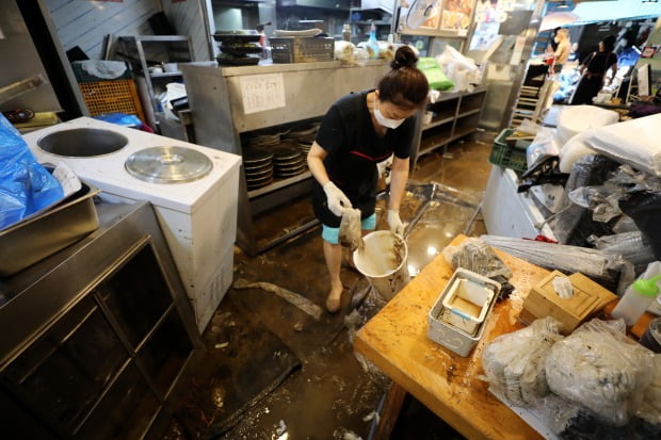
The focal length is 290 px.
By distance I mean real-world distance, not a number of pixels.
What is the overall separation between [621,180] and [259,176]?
2044mm

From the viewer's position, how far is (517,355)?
2.17 feet

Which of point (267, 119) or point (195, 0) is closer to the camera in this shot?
point (267, 119)

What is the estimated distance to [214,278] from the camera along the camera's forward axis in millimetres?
1701

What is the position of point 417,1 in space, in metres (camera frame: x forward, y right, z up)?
(3.19, 0.95, 2.40)

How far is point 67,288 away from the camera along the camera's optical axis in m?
0.85

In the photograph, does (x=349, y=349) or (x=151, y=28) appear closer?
(x=349, y=349)

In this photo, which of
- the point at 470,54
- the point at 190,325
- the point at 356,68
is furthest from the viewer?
the point at 470,54

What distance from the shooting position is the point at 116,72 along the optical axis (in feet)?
10.6

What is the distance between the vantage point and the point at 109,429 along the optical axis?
1.16m

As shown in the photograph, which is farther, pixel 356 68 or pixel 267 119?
pixel 356 68

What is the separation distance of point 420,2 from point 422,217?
2430 mm

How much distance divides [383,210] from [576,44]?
343 inches

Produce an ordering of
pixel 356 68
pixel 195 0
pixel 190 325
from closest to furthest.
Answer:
pixel 190 325 < pixel 356 68 < pixel 195 0

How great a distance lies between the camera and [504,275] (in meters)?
1.02

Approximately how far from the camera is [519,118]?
200 inches

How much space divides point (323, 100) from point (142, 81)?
2730 mm

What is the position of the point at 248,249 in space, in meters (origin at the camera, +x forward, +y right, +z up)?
(2.34, -0.66, -0.24)

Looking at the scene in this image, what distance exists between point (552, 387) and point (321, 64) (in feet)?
7.29

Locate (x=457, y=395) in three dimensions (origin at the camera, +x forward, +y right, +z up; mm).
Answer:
(715, 313, -432)

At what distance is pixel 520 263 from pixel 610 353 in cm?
59

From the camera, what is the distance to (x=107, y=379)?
3.43 ft

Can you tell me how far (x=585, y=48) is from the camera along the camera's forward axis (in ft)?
24.6
